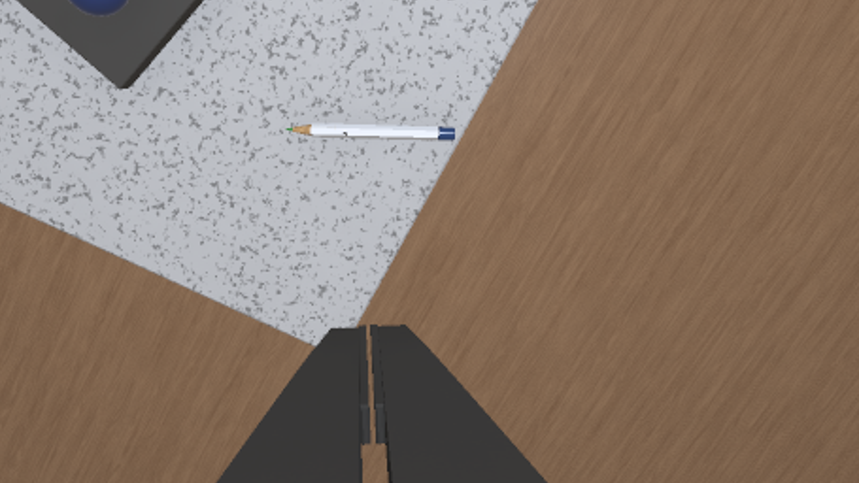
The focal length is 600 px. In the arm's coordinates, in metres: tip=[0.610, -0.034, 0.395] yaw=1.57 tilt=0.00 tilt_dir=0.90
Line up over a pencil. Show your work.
Pencil: pixel (376, 131)
Spot straight below the gripper: (358, 141)
Error right in the picture ~ 0.013 m
Error up in the picture ~ 0.007 m
Picture right, in the arm's axes = (cos(yaw), sin(yaw)) = (cos(1.57), sin(1.57)) = (0.001, 1.000)
Picture up, in the arm's axes = (-sin(yaw), cos(yaw)) = (-1.000, 0.001)
Move = error right * picture right + error up * picture up = 0.013 * (0.001, 1.000) + 0.007 * (-1.000, 0.001) = (-0.007, 0.013) m
Target = tip + move = (0.610, -0.034) + (-0.007, 0.013) = (0.603, -0.021) m
Length of the move = sqrt((-0.007)**2 + 0.013**2) = 0.015 m
Lined up already (within 0.02 m)? 0.015 < 0.02, so yes
